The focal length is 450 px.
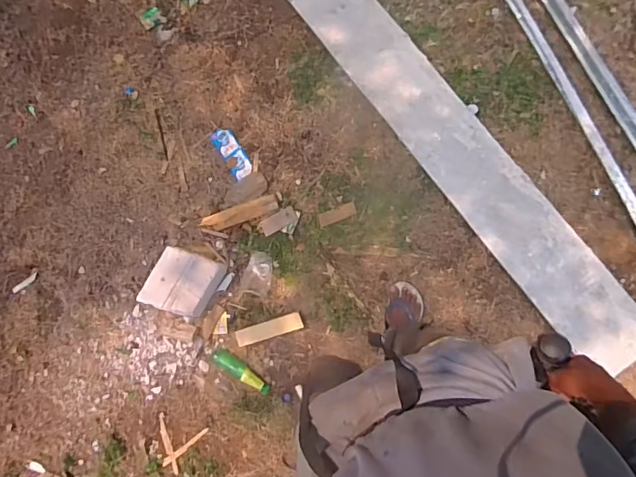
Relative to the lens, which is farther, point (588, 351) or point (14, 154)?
point (14, 154)

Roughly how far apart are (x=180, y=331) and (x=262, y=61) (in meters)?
0.97

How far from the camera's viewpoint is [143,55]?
1.63 m

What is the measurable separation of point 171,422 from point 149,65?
1.25m

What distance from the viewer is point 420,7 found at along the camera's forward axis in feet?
4.78

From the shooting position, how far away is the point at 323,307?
145.3 cm

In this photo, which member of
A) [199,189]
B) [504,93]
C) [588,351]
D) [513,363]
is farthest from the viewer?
[199,189]

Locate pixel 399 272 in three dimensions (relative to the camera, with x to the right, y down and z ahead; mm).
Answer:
(248, 104, 1387)

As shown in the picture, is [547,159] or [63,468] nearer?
[547,159]

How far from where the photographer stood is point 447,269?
1.35 metres

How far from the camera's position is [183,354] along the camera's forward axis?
1543 mm

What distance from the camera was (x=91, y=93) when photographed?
1633mm

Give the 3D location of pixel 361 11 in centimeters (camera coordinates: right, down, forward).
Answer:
(13.6, -71.5, 143.6)

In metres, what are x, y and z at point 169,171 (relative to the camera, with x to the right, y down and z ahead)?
(-0.524, -0.236, 1.584)

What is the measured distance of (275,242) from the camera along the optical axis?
1.51m

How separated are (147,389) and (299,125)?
1.04 metres

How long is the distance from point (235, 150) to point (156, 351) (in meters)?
0.74

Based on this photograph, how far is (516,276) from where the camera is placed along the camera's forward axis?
129.7 centimetres

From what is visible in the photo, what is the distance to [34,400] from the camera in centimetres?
156.6

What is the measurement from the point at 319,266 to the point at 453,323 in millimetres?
440

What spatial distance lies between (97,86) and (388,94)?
1.05m

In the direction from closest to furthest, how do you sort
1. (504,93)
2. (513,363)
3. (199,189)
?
(513,363) → (504,93) → (199,189)

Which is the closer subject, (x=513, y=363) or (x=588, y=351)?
(x=513, y=363)
